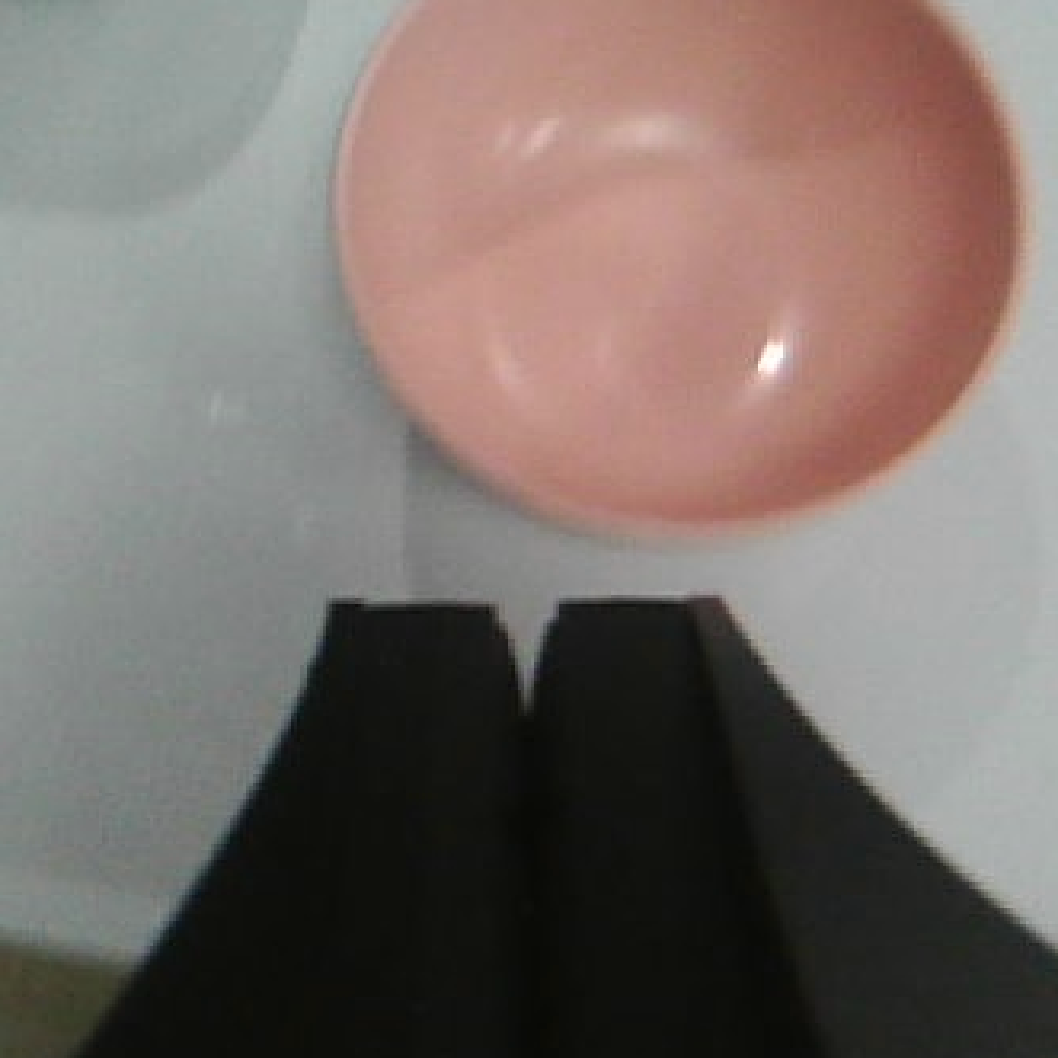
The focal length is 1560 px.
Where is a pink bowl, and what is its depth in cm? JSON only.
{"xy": [682, 171], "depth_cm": 35.7}
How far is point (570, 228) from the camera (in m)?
0.35
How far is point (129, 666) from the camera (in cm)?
32.5
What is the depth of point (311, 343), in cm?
35.5
